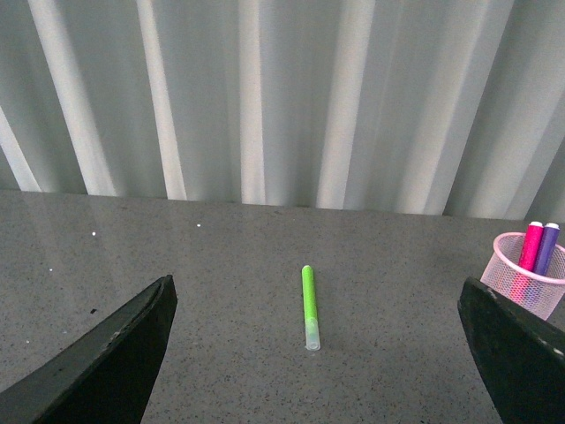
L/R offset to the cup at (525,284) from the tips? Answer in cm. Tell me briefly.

26.2cm right, more or less.

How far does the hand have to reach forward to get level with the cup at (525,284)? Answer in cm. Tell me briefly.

Roughly 22.1cm ahead of the tips.

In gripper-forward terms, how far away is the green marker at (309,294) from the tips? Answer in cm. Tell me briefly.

Still 27.1cm.

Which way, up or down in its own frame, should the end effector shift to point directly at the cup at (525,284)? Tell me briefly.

The gripper should go down.

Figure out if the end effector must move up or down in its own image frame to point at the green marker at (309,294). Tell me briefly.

Direction: down.

